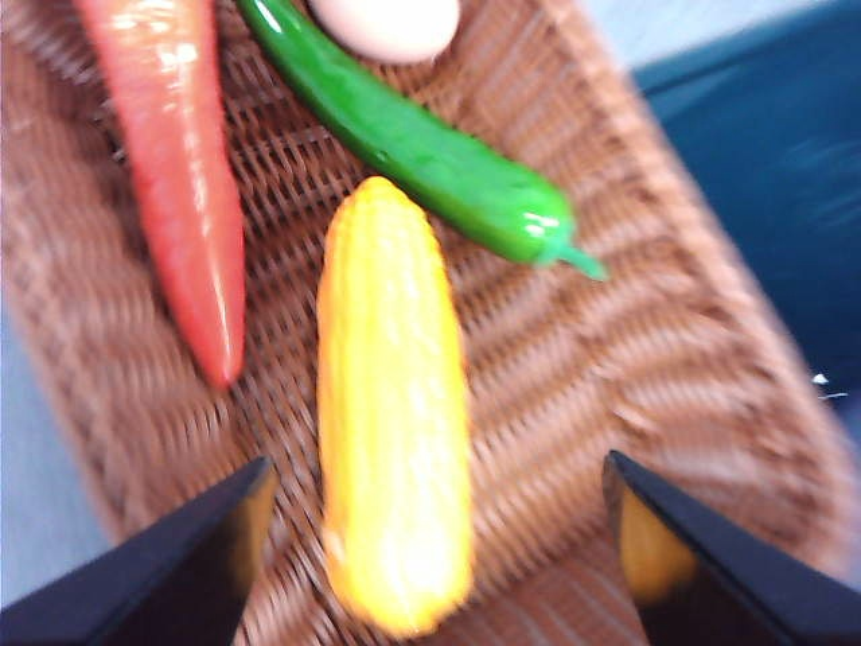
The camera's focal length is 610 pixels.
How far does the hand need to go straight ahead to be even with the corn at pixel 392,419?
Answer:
5.4 cm
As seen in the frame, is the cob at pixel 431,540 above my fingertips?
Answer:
no
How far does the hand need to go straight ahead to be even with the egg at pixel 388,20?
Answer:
14.8 cm
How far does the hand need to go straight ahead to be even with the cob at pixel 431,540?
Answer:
3.5 cm
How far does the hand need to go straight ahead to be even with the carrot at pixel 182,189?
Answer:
9.6 cm
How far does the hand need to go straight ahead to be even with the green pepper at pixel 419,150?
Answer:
12.9 cm
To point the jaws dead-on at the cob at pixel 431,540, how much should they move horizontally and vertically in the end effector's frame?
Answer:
left 0.4 cm / down 4.7 cm
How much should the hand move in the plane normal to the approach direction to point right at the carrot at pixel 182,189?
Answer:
left 8.5 cm / up 4.2 cm
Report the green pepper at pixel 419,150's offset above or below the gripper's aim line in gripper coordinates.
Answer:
up 5.2 cm
